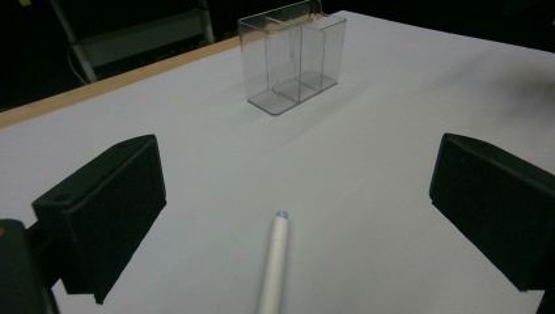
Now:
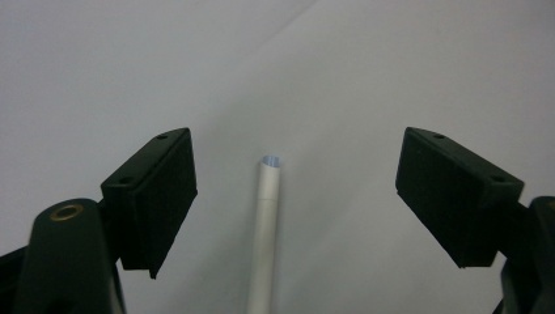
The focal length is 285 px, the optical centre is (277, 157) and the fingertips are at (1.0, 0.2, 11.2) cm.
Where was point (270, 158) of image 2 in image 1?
[281, 212]
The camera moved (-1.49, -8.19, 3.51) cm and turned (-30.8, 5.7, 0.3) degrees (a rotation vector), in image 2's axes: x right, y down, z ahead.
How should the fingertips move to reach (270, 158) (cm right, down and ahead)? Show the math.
Match in image 1: (281, 212)
Lens distortion: small
With the camera's turn undone = (281, 212) rotated by (30.8, -5.7, -0.3) degrees = (251, 54)
Disparity in y = 54 − 158 = -104 px
Pixels from centre = 54 − 157 = -103 px
Depth = (focal length × move down − pixels from centre × move ahead) ÷ disparity = (285 × (-8.19) − (-103) × 3.51) ÷ (-104) = (-2334.15 − (-361.53)) ÷ (-104) = -1972.62 ÷ (-104) = 19.0 cm
Right of the camera = (x − centre x) × depth ÷ focal length = (270 − 277) × 19.0 ÷ 285 = -0.5 cm
Down from the camera = (y − centre y) × depth ÷ focal length = (158 − 157) × 19.0 ÷ 285 = 0.1 cm
From the fingertips = (right, down, depth) − fingertips = (-0.5, 0.1, 19.0) − (1.0, 0.2, 11.2) = (-1.5, -0.1, 7.8) cm
If I closed now, would that point be between the fingertips? no
